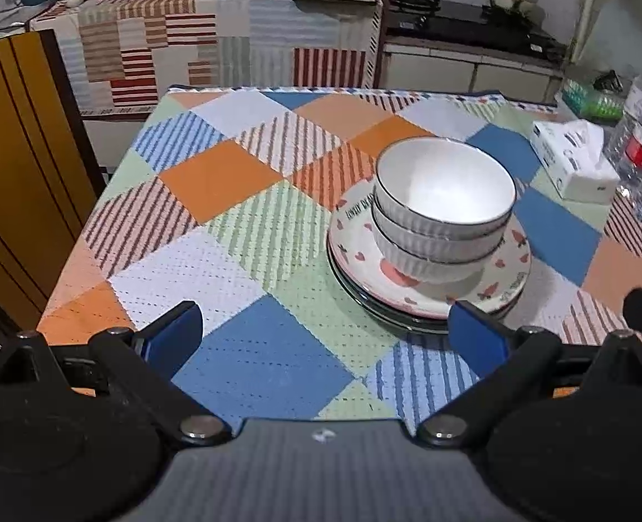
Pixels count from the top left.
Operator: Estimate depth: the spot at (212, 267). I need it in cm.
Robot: About 40.7 cm.
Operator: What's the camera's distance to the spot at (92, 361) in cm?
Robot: It's roughly 8.8 cm from the lens.
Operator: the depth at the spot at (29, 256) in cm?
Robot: Maybe 54.2 cm.
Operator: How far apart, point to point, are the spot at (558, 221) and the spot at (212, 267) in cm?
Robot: They're about 42.1 cm apart.
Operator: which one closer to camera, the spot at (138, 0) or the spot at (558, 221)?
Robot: The spot at (558, 221) is nearer the lens.
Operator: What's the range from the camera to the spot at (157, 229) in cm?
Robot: 43.8 cm, roughly.
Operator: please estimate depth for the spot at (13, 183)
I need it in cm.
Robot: 49.6 cm, roughly.
